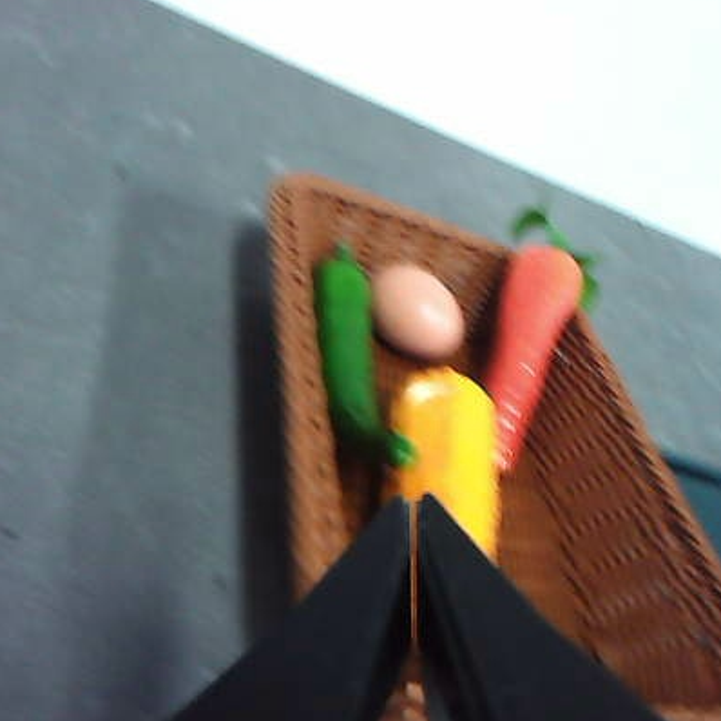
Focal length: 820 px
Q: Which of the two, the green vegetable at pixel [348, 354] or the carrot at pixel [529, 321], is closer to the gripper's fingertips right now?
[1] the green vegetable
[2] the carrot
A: [1] the green vegetable
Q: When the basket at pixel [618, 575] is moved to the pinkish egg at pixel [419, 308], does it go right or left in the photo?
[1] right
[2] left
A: [2] left
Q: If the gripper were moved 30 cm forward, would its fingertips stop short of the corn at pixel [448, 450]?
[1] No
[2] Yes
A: [1] No
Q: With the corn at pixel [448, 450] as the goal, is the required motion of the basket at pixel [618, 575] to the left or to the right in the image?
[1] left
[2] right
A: [1] left
